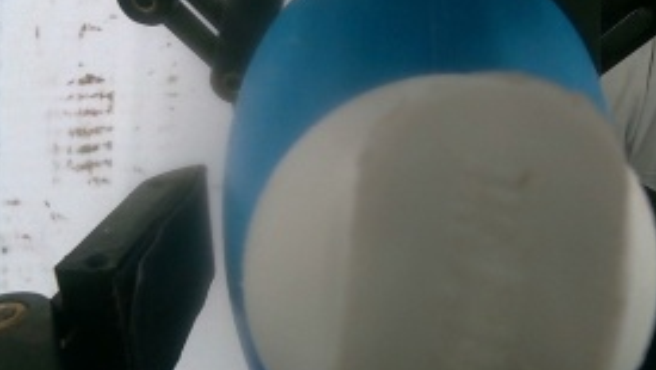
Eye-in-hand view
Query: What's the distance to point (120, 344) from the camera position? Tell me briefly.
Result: Depth: 2.7 inches.
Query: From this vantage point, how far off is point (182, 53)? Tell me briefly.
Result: Depth: 13.4 inches.
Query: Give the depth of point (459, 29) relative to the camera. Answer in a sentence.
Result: I'd say 2.1 inches.
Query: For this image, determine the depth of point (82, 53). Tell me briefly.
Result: About 13.5 inches from the camera.
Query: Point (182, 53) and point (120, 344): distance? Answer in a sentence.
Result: The distance is about 11.8 inches.
